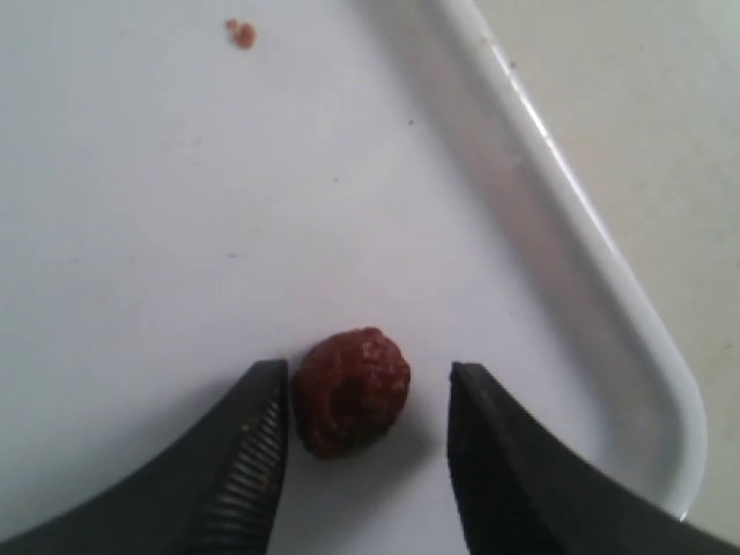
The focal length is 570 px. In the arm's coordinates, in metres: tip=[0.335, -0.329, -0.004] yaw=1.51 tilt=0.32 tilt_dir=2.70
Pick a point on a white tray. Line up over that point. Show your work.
White tray: at (216, 205)
Going straight down, the gripper lands at: (376, 403)
Error right in the picture ≈ -0.034 m
Error up in the picture ≈ 0.041 m
Picture right, in the arm's axes = (cos(yaw), sin(yaw)) = (cos(1.51), sin(1.51)) = (0.061, 0.998)
Picture up, in the arm's axes = (-sin(yaw), cos(yaw)) = (-0.998, 0.061)
Move = error right · picture right + error up · picture up = -0.034 · (0.061, 0.998) + 0.041 · (-0.998, 0.061) = (-0.043, -0.031) m
New position = tip + move = (0.335, -0.329) + (-0.043, -0.031) = (0.292, -0.360) m
Length of the move = √((-0.043)² + (-0.031)²) = 0.053 m
Lined up to begin with (within 0.02 m)? 0.053 ≥ 0.02, so no
